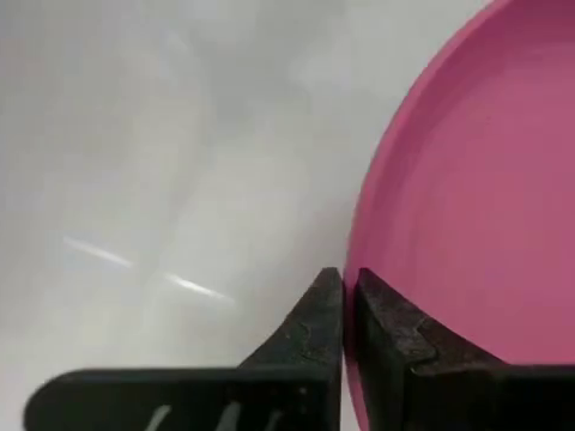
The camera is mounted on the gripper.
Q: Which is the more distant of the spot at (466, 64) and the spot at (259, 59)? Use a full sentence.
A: Of the spot at (466, 64) and the spot at (259, 59), the one farther from the camera is the spot at (259, 59).
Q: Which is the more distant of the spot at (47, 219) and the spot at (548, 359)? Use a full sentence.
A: Of the spot at (47, 219) and the spot at (548, 359), the one farther from the camera is the spot at (47, 219).
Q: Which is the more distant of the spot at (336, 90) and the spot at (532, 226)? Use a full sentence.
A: Of the spot at (336, 90) and the spot at (532, 226), the one farther from the camera is the spot at (336, 90).
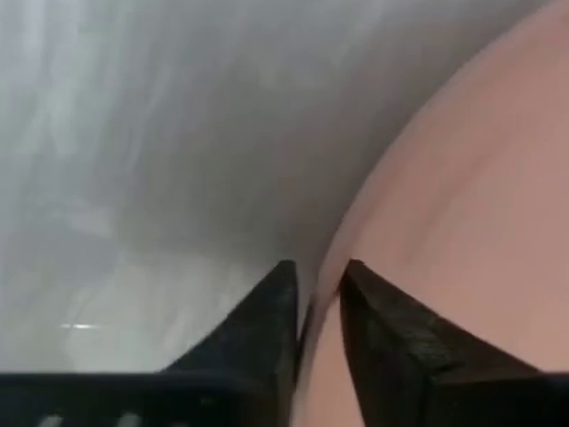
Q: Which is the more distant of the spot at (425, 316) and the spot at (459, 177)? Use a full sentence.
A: Of the spot at (425, 316) and the spot at (459, 177), the one farther from the camera is the spot at (459, 177).
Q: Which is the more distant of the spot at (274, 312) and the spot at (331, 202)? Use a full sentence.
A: Of the spot at (274, 312) and the spot at (331, 202), the one farther from the camera is the spot at (331, 202).
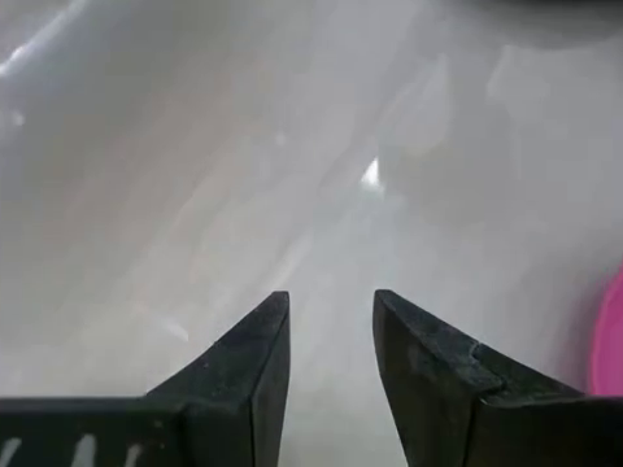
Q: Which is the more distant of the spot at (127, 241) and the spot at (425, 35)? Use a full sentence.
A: Of the spot at (127, 241) and the spot at (425, 35), the one farther from the camera is the spot at (425, 35).
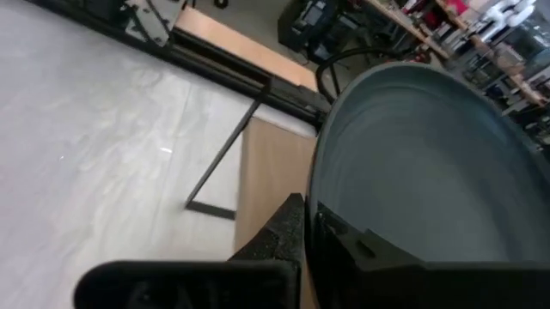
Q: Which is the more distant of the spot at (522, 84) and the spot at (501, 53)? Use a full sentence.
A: Of the spot at (522, 84) and the spot at (501, 53), the one farther from the camera is the spot at (522, 84).
